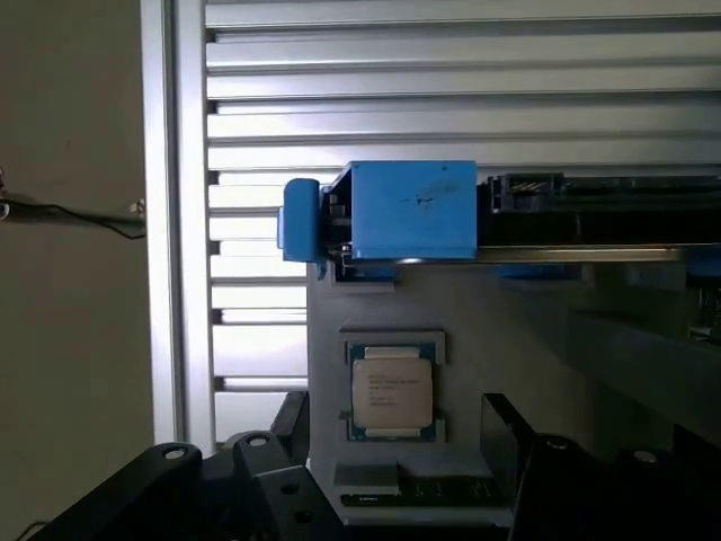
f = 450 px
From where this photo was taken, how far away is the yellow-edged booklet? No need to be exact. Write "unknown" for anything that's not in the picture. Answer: unknown
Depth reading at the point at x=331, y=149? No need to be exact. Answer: 25 centimeters
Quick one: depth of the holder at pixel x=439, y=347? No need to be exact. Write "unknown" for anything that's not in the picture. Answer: 23 centimeters
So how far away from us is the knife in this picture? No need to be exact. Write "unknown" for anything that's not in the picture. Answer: unknown
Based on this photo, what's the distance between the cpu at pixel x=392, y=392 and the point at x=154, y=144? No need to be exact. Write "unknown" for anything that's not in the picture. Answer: 19 centimeters
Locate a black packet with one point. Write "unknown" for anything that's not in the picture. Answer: unknown
